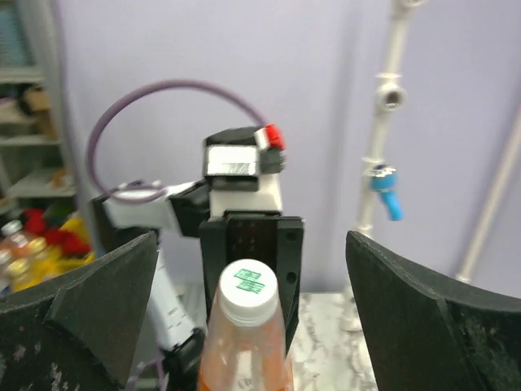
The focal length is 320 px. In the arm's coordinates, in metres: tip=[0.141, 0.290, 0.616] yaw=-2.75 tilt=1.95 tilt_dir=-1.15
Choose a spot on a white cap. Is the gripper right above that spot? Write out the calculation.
White cap: pixel (248, 287)
Going straight down, the gripper lands at: (249, 284)
Error right in the picture ≈ -0.001 m
Error up in the picture ≈ -0.002 m
Picture right, in the arm's axes = (cos(yaw), sin(yaw)) = (cos(-2.75), sin(-2.75)) = (-0.924, -0.382)
Picture up, in the arm's axes = (-sin(yaw), cos(yaw)) = (0.382, -0.924)
Move = error right × picture right + error up × picture up = -0.001 × (-0.924, -0.382) + (-0.002) × (0.382, -0.924) = (0.000, 0.002) m
New position = tip + move = (0.141, 0.290) + (0.000, 0.002) = (0.141, 0.292) m
Distance to move = √(0.000² + 0.002²) = 0.002 m
Lined up (within 0.02 m)? 0.002 < 0.02, so yes
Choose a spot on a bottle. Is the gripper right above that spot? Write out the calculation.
Bottle: pixel (245, 344)
Going straight down, the gripper lands at: (249, 284)
Error right in the picture ≈ -0.001 m
Error up in the picture ≈ -0.008 m
Picture right, in the arm's axes = (cos(yaw), sin(yaw)) = (cos(-2.75), sin(-2.75)) = (-0.924, -0.382)
Picture up, in the arm's axes = (-sin(yaw), cos(yaw)) = (0.382, -0.924)
Move = error right × picture right + error up × picture up = -0.001 × (-0.924, -0.382) + (-0.008) × (0.382, -0.924) = (-0.002, 0.008) m
New position = tip + move = (0.141, 0.290) + (-0.002, 0.008) = (0.139, 0.298) m
Distance to move = √((-0.002)² + 0.008²) = 0.008 m
Lined up (within 0.02 m)? 0.008 < 0.02, so yes
